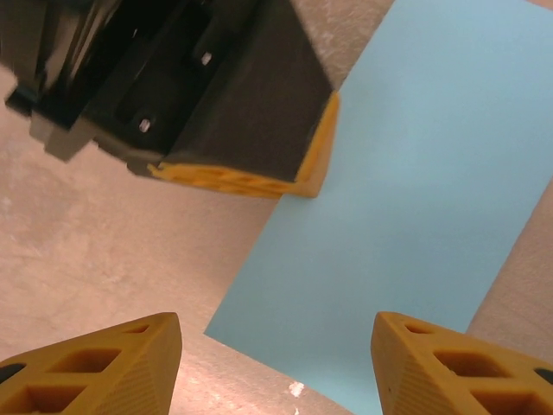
### Relative to the camera, is the point at (214, 167) nearer than the point at (530, 344)?
A: Yes
B: No
A: Yes

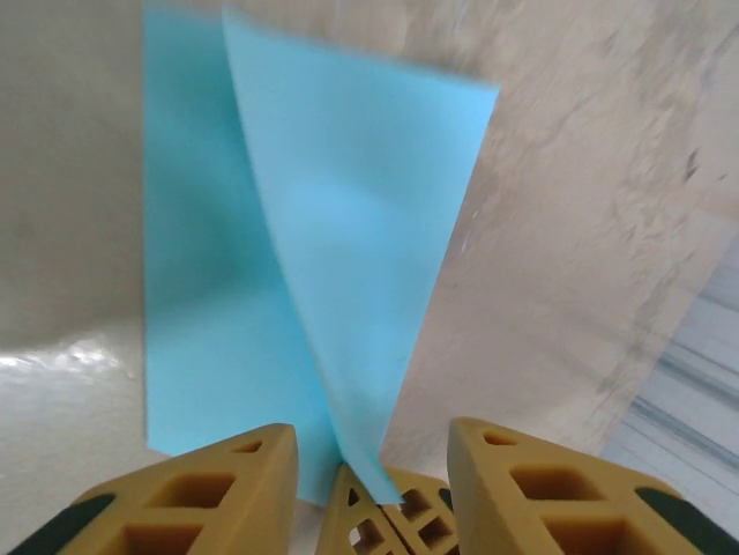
### Relative to the camera, is the point at (323, 452) nearer than the point at (251, 379)?
A: Yes
B: No
B: No

